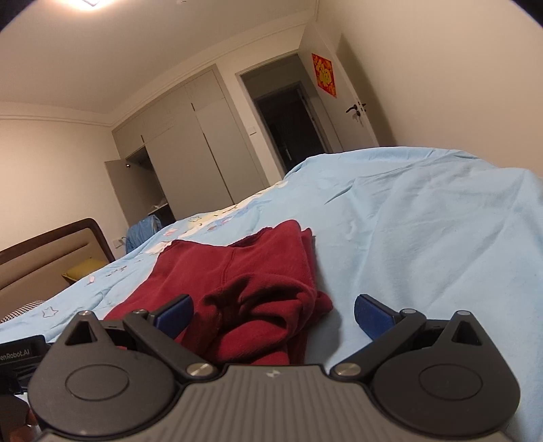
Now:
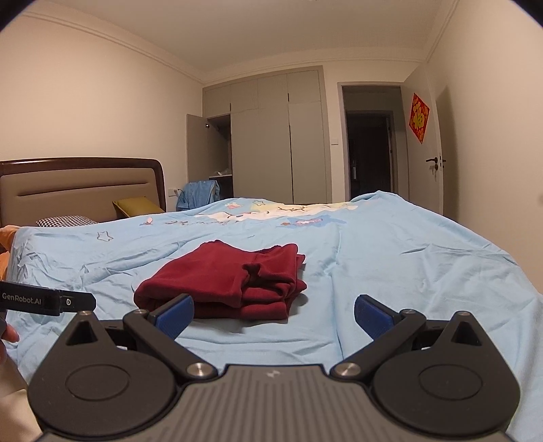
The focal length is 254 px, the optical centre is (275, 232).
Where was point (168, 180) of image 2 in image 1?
[108, 233]
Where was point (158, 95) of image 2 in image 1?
[71, 154]
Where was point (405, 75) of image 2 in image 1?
[298, 41]
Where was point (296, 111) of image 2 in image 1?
[204, 117]
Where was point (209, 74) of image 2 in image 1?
[113, 115]
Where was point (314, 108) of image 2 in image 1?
[221, 107]
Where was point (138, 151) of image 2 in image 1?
[71, 216]
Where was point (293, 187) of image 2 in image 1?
[228, 191]
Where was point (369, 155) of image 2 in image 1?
[293, 131]
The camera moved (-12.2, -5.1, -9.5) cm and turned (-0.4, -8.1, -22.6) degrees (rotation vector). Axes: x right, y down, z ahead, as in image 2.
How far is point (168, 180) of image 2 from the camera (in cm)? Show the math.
Match in image 1: (108, 233)
Lens distortion: too large to triangulate
Depth ≈ 282.6 cm
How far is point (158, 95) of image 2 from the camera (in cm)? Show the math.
Match in image 1: (71, 154)
Lens distortion: too large to triangulate
Depth ≈ 250.2 cm
